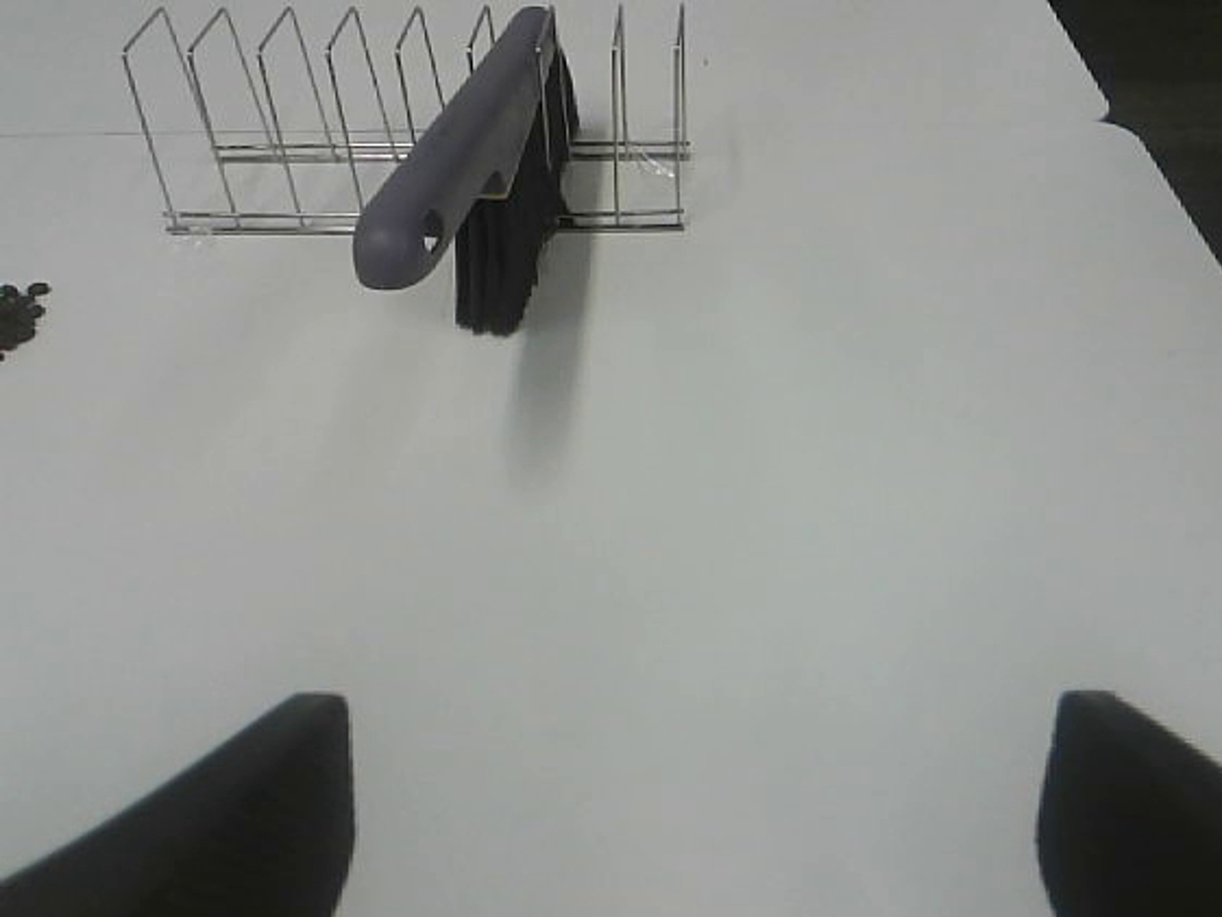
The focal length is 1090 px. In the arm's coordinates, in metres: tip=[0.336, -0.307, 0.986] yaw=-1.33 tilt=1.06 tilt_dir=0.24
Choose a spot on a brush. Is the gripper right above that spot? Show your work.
Brush: pixel (471, 155)
Where the gripper would land: below the image
Error right in the image ≈ -0.083 m
Error up in the image ≈ 0.322 m
Image right, in the arm's axes = (cos(yaw), sin(yaw)) = (cos(-1.33), sin(-1.33)) = (0.238, -0.971)
Image up, in the arm's axes = (-sin(yaw), cos(yaw)) = (0.971, 0.238)
Move = error right × image right + error up × image up = -0.083 × (0.238, -0.971) + 0.322 × (0.971, 0.238) = (0.293, 0.157) m
Goal = tip + move = (0.336, -0.307) + (0.293, 0.157) = (0.629, -0.150) m
Length of the move = √(0.293² + 0.157²) = 0.332 m
Lined up (within 0.02 m)? 0.332 ≥ 0.02, so no
